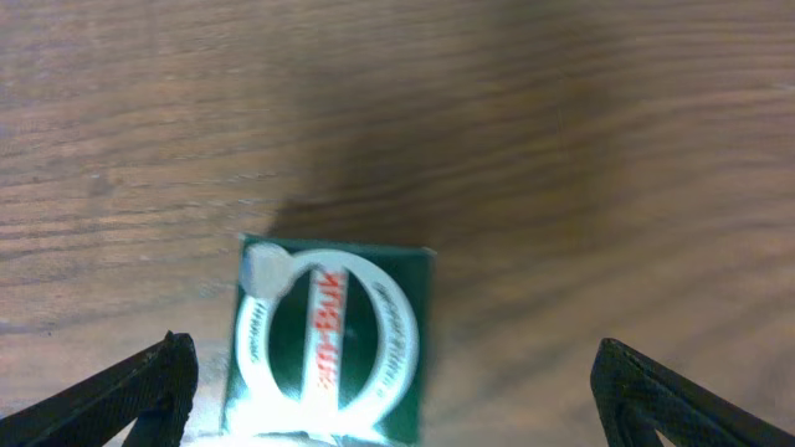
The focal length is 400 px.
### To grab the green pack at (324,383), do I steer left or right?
Left.

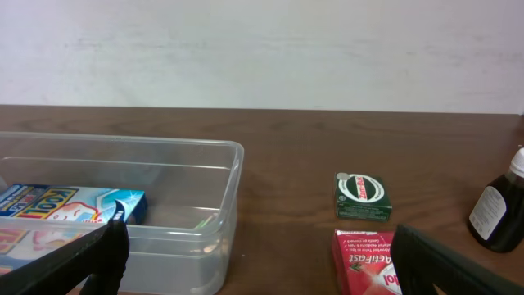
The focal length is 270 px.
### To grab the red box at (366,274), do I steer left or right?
Right.

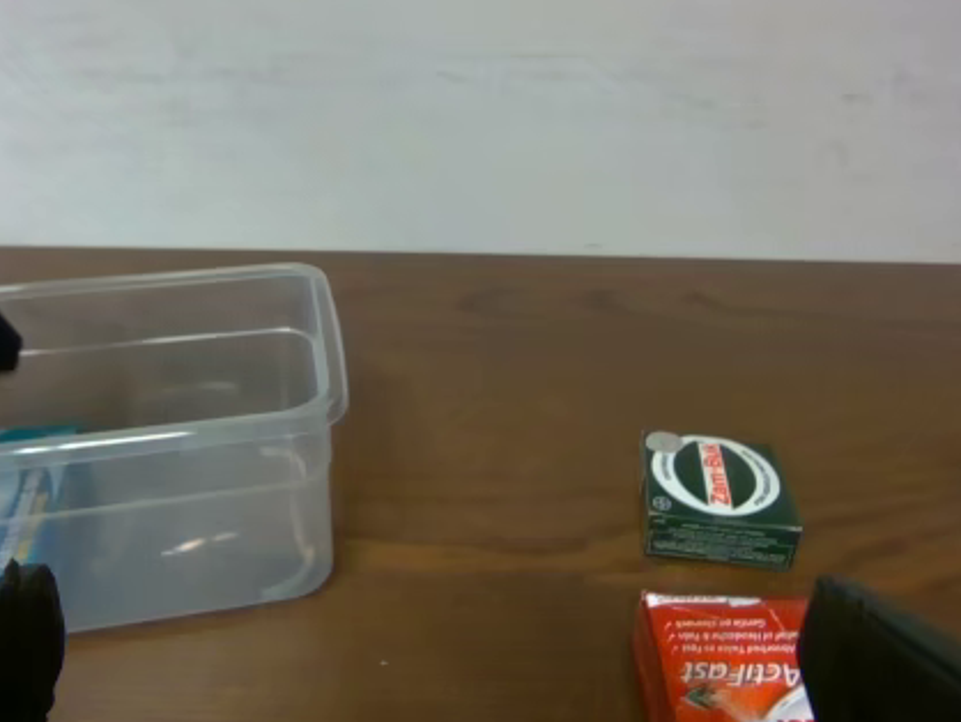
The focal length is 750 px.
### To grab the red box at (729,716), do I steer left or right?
Right.

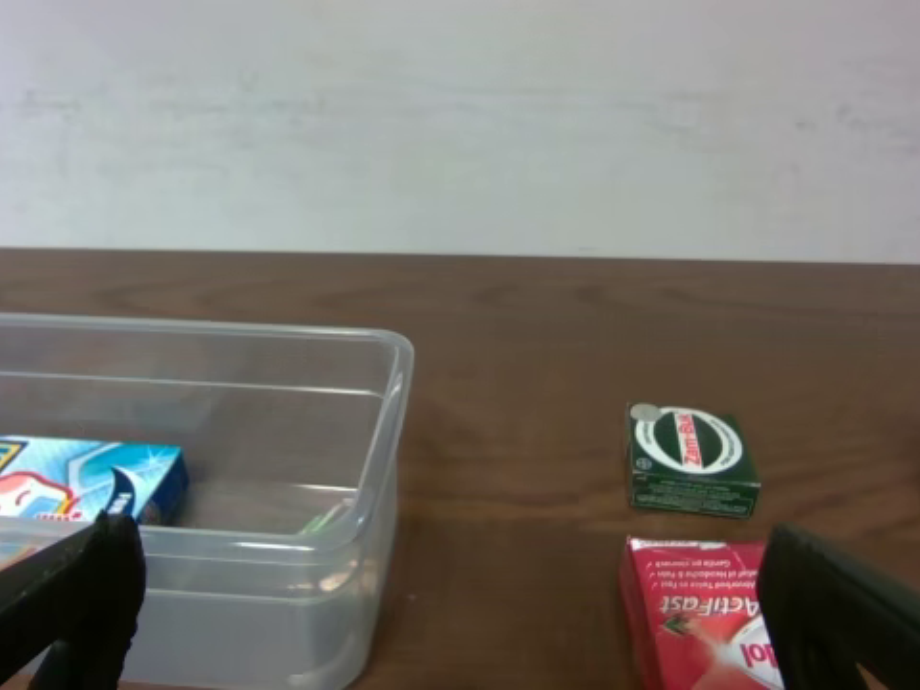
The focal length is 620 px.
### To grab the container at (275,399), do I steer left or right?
Left.

